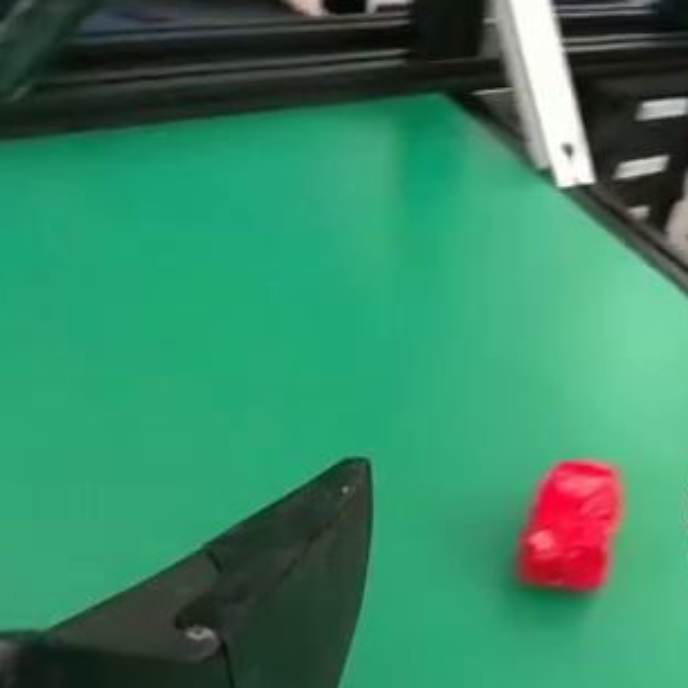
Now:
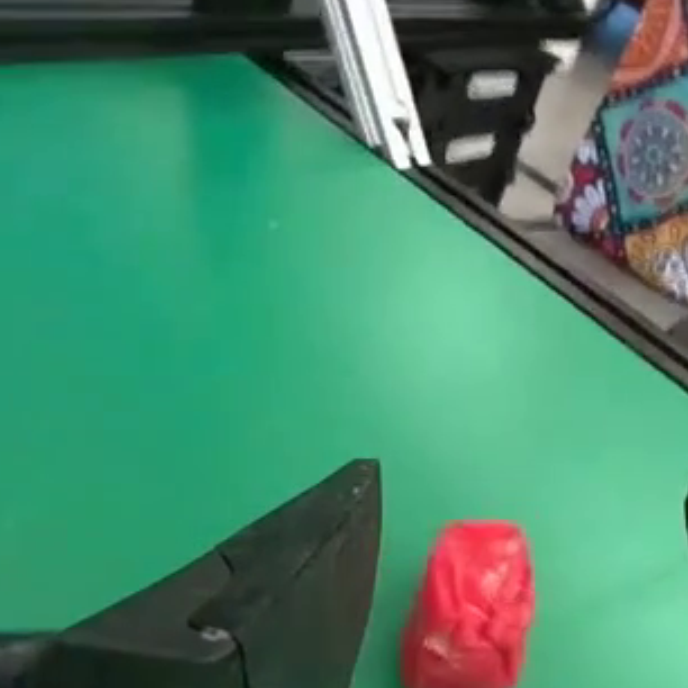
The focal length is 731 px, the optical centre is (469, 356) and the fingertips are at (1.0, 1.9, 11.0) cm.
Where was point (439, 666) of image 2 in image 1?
[541, 559]
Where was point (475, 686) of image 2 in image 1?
[569, 578]
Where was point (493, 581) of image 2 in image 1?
[588, 504]
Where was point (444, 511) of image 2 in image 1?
[558, 455]
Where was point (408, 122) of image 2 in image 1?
[574, 147]
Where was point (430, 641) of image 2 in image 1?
[535, 541]
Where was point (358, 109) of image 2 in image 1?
[529, 137]
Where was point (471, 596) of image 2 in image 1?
[568, 513]
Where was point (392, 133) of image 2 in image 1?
[558, 158]
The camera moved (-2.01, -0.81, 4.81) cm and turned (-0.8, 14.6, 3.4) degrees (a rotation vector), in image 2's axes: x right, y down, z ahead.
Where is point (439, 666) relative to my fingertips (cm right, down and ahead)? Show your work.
Match in image 1: (541, 559)
Lens distortion: small
Corrected for the turn = (541, 559) rotated by (0.8, -14.6, -3.4) degrees = (365, 550)
Shift in y = 550 - 666 = -116 px
Pixels from centre = 550 - 356 = 194 px
Depth = (focal length · move down - pixels from centre · move ahead) / shift = (731 · (-0.81) - 194 · 4.81) / (-116) = (-592.11 - 933.14) / (-116) = -1525.25 / (-116) = 13.1 cm
Right of the camera = (x - centre x) · depth / focal length = (439 - 469) · 13.1 / 731 = -0.5 cm
Down from the camera = (y - centre y) · depth / focal length = (666 - 356) · 13.1 / 731 = 5.6 cm
From the fingertips = (right, down, depth) - fingertips = (-0.5, 5.6, 13.1) - (1.0, 1.9, 11.0) = (-1.5, 3.7, 2.1) cm
Between the fingers? no
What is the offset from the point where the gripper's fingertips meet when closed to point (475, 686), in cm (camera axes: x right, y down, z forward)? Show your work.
Match in image 1: (569, 578)
Lens distortion: small
Corrected for the turn = (569, 578) rotated by (0.8, -14.6, -3.4) degrees = (394, 565)
Shift in y = 565 - 686 = -121 px
Pixels from centre = 565 - 356 = 209 px
Depth = (focal length · move down - pixels from centre · move ahead) / shift = (731 · (-0.81) - 209 · 4.81) / (-121) = (-592.11 - 1005.29) / (-121) = -1597.4 / (-121) = 13.2 cm
Right of the camera = (x - centre x) · depth / focal length = (475 - 469) · 13.2 / 731 = 0.1 cm
Down from the camera = (y - centre y) · depth / focal length = (686 - 356) · 13.2 / 731 = 6.0 cm
From the fingertips = (right, down, depth) - fingertips = (0.1, 6.0, 13.2) - (1.0, 1.9, 11.0) = (-0.9, 4.1, 2.2) cm
Between the fingers? no
